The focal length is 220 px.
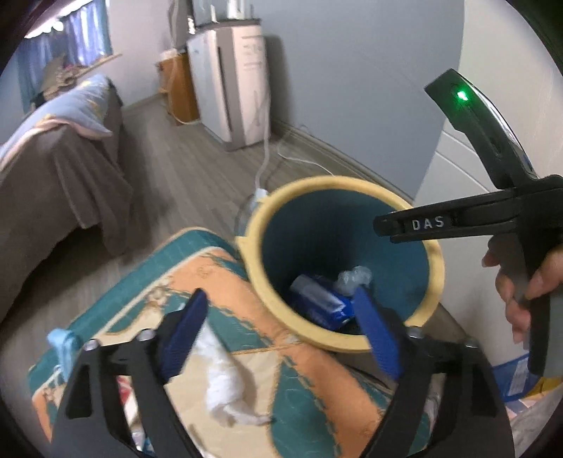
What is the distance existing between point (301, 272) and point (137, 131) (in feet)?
5.588

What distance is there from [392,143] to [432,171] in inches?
10.15

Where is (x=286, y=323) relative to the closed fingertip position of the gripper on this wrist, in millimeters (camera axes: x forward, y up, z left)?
(56, -48, -5)

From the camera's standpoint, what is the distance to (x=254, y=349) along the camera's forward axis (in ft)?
0.648

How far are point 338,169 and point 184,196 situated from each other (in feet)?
1.890

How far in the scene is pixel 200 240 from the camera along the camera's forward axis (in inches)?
11.68

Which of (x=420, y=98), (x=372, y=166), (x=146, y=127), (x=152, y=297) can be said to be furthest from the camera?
(x=146, y=127)

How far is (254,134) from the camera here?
3.027 feet

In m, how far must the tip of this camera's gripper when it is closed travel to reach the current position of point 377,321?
0.065

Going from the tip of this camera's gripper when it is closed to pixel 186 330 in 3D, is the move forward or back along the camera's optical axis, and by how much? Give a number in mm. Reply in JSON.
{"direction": "back", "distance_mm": 50}

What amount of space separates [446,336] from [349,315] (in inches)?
11.98

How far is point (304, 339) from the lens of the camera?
0.183 metres

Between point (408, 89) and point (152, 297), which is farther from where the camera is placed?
point (408, 89)

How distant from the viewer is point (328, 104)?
0.660 metres

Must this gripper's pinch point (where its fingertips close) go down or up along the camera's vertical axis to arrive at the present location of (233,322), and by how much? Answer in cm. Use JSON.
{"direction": "down", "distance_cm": 6.2}

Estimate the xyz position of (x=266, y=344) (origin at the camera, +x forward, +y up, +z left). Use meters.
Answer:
(0.200, -0.114, 0.015)

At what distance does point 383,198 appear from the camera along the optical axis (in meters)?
0.313

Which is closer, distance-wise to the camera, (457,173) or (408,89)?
(457,173)

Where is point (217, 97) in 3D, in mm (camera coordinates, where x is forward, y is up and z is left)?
(720, 539, 257)

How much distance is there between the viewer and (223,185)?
0.753 m

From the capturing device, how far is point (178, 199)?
72.0 centimetres

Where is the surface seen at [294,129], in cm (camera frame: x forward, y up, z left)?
(88.7, 45.7, -5.6)

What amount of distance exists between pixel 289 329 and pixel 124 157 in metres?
1.395

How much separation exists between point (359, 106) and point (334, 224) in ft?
1.457

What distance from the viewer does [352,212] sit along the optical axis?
0.359 meters

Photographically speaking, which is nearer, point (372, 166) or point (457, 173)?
point (457, 173)

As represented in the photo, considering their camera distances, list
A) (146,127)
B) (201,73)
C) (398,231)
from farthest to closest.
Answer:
(146,127), (201,73), (398,231)
